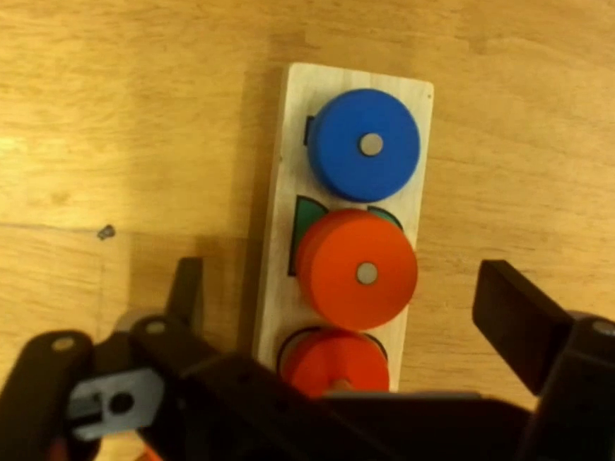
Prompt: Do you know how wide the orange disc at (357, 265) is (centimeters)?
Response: 3.5 centimeters

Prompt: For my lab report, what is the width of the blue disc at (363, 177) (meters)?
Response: 0.034 meters

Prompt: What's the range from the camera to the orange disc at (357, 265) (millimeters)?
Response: 153 millimeters

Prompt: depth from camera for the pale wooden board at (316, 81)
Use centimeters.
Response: 16.6 centimeters

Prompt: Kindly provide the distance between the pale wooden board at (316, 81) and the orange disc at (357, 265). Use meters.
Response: 0.060 meters

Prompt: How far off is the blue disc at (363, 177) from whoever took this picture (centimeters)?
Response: 15.6 centimeters

